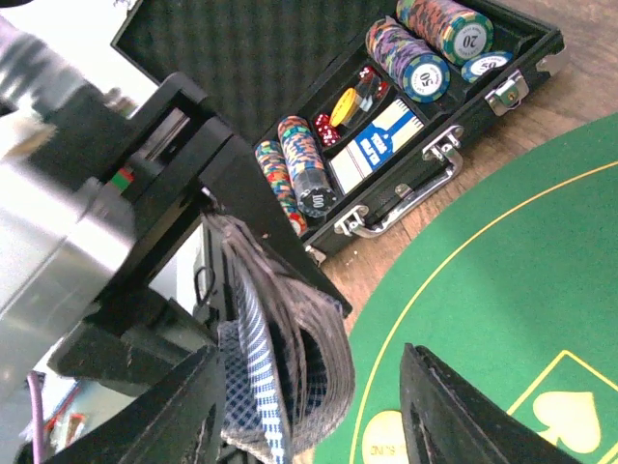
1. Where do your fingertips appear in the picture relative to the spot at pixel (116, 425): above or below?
Above.
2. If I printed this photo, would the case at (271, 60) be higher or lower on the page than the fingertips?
Higher.
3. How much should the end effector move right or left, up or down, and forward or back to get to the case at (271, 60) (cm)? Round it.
5 centimetres left, 7 centimetres up and 42 centimetres forward.
